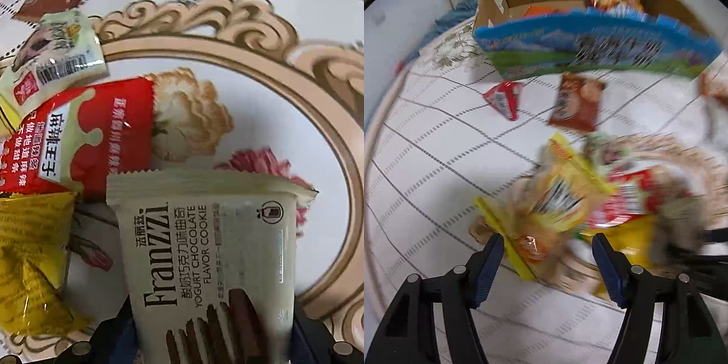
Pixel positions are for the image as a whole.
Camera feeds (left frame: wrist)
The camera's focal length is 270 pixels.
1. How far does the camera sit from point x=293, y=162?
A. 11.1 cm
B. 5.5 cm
A
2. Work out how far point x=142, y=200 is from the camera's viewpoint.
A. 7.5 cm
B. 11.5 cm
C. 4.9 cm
A
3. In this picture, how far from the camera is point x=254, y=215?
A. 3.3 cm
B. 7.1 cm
B
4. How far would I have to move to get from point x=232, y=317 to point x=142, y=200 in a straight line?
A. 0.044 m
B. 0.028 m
A
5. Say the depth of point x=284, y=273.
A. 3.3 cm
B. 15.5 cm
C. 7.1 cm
C
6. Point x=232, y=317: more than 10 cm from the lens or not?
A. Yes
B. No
B
